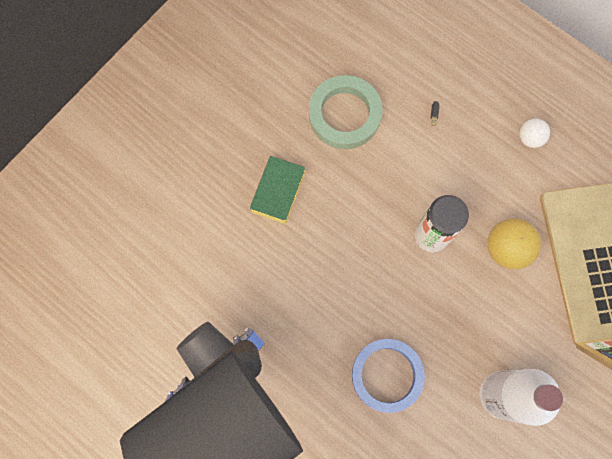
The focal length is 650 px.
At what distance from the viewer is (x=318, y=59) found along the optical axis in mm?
1053

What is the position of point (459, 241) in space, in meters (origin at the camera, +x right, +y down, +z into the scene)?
(0.232, 0.018, 0.982)

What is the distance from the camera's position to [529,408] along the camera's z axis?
773mm

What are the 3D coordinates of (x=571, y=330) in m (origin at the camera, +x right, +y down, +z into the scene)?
(0.387, 0.147, 0.943)

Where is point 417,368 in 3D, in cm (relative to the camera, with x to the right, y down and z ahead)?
(15.7, 19.6, 91.5)

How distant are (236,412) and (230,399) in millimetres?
11

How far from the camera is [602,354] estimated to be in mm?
873

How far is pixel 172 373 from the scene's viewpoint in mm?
941

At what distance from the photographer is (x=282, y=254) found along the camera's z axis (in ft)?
3.213

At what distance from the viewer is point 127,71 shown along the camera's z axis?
105.1cm

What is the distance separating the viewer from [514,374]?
81.2 cm

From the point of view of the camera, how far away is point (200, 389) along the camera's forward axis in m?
0.508

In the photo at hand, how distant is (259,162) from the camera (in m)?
1.014
